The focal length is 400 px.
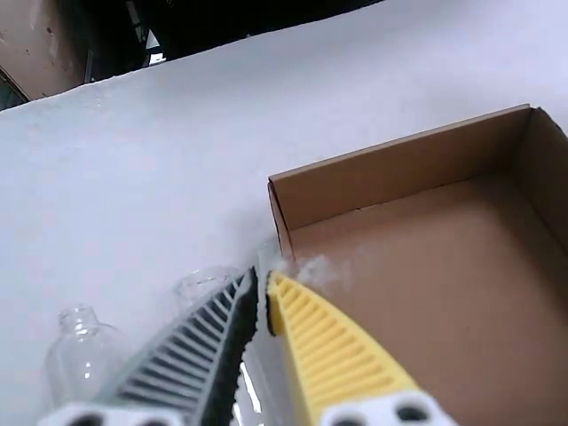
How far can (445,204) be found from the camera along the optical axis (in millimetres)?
254

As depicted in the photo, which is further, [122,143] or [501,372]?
[122,143]

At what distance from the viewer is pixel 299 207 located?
245 mm

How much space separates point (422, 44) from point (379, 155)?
8.00 inches

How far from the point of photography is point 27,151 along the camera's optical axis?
1.239ft

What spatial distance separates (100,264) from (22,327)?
0.061 m

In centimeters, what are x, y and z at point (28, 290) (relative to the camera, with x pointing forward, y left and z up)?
(28.7, 17.6, -5.7)

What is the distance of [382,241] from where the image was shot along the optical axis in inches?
9.83

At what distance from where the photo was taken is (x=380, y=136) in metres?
0.315

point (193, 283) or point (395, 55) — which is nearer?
point (193, 283)

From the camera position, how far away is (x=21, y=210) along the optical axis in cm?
33.9

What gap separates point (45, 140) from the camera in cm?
38.1

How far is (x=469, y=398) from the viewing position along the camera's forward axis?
19.9 cm

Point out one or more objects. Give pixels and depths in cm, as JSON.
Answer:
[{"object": "cardboard box", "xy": [399, 173], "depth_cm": 24.0}]

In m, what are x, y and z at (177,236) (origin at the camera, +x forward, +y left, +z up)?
(0.293, 0.072, -0.019)

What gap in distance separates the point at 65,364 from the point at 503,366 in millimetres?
240

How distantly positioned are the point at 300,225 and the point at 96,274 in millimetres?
148
